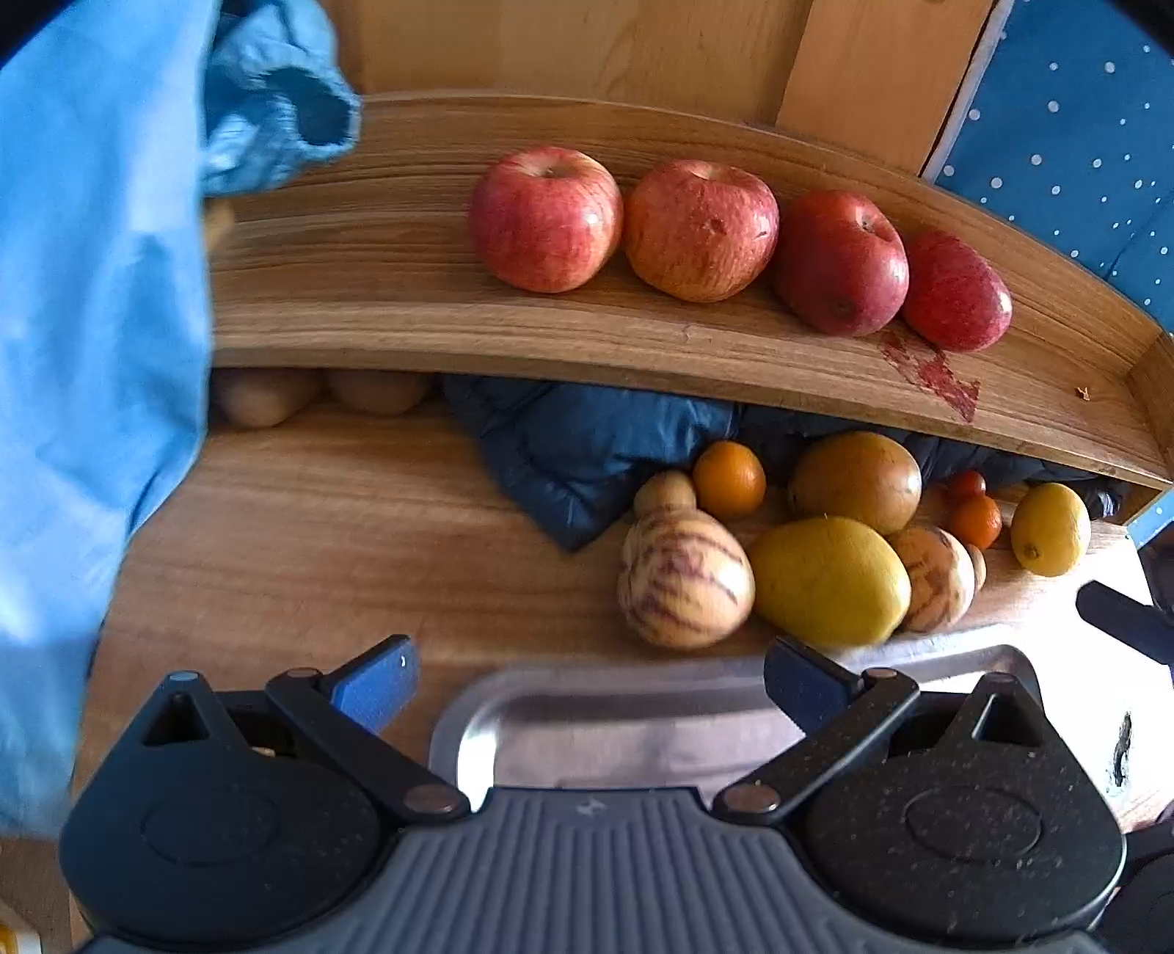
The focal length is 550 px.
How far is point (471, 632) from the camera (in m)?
0.211
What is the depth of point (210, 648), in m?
0.187
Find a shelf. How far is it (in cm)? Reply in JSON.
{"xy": [441, 338], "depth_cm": 20.0}
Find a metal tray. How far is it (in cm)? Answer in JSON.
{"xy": [624, 723], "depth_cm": 19.6}
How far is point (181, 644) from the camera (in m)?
0.184
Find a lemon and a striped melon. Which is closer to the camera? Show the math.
Lemon: pixel (1050, 529), depth ≈ 22.8 cm
Striped melon: pixel (683, 580), depth ≈ 18.4 cm
Comparison: 18.4 < 22.8
Closer to the camera: striped melon
